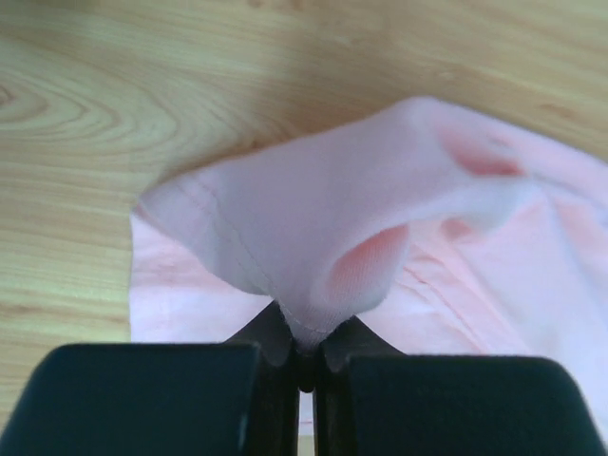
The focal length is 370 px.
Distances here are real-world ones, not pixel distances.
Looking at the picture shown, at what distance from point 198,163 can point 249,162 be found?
0.030 meters

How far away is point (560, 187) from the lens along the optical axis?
0.796 ft

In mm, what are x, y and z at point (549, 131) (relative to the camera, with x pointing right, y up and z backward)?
(155, 64, -237)

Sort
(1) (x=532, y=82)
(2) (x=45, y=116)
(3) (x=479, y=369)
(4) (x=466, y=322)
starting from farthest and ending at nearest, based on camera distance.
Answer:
(4) (x=466, y=322), (1) (x=532, y=82), (2) (x=45, y=116), (3) (x=479, y=369)

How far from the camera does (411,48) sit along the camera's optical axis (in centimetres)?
21.2

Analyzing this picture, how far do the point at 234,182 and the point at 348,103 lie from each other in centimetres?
8.1

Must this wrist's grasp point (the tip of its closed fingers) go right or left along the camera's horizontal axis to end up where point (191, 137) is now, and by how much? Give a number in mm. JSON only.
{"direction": "left", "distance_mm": 66}

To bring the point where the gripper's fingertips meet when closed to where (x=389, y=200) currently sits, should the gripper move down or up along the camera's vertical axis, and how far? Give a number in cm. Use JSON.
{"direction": "up", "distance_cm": 3.7}

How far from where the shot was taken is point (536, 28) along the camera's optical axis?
21.8cm

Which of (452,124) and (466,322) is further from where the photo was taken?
(466,322)

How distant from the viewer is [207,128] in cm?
20.9

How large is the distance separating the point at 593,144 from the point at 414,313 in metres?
0.164

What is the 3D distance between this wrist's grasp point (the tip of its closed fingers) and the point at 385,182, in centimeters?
8.4

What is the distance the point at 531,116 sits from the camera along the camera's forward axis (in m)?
0.233

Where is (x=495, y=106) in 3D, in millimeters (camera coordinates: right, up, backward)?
(115, 77, -228)

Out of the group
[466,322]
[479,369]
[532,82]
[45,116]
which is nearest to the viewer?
[479,369]

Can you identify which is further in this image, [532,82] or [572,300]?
[572,300]

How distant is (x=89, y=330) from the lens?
0.764ft

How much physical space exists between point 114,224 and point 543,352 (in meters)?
0.312

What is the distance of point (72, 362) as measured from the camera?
32 millimetres

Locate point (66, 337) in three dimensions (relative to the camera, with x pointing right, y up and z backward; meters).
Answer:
(-0.154, -0.068, -0.232)

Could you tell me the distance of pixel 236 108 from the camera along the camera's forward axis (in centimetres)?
20.8

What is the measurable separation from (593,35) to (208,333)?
304 mm

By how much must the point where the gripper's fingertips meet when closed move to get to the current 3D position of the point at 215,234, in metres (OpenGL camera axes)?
(-0.054, 0.018, -0.066)

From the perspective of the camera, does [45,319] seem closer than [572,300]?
Yes

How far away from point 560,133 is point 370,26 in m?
0.143

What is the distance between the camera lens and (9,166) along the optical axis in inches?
7.91
